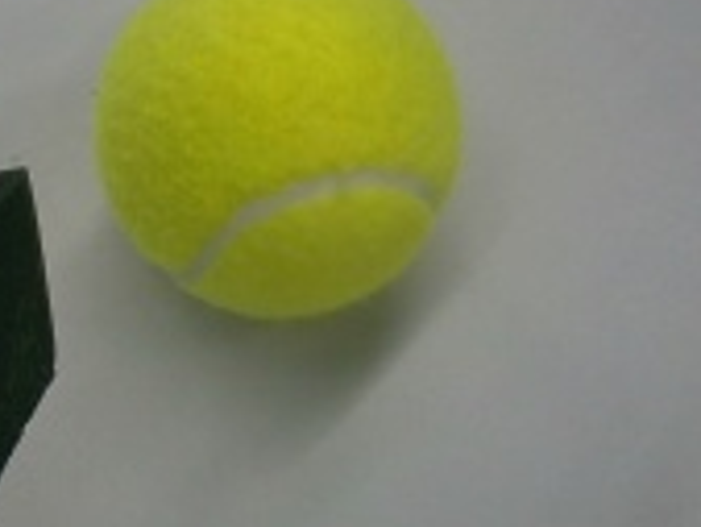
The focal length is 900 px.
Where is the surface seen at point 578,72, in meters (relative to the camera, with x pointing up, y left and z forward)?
(0.049, -0.058, 0.231)

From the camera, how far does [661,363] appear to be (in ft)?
0.643

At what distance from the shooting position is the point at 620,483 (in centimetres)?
18.1

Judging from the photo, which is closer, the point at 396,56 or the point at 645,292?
the point at 396,56

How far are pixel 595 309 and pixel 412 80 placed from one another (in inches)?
3.11

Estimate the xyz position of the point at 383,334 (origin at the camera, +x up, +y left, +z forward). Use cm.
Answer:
(-1.5, -0.7, 18.7)

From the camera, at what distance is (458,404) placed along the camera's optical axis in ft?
0.599

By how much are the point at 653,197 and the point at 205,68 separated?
0.407 feet

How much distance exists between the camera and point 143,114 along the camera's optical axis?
0.470 feet

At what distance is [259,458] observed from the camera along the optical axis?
17.0 centimetres

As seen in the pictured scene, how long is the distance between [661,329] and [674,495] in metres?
0.038

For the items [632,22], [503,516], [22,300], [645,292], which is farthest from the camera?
[632,22]

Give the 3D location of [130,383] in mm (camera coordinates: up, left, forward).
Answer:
(-23, 42, 173)

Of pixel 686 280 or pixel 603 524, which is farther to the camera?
pixel 686 280

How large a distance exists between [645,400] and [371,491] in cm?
6.4

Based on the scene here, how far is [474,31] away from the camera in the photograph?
231 millimetres

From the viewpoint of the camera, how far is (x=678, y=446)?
187mm

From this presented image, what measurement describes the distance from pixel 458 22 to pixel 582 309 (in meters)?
0.082

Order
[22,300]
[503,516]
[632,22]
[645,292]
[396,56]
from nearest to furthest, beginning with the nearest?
[22,300]
[396,56]
[503,516]
[645,292]
[632,22]

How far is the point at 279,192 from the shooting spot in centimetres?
13.9

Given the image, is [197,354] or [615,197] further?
[615,197]

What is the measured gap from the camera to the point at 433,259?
0.649 ft

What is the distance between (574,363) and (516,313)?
1.6 cm
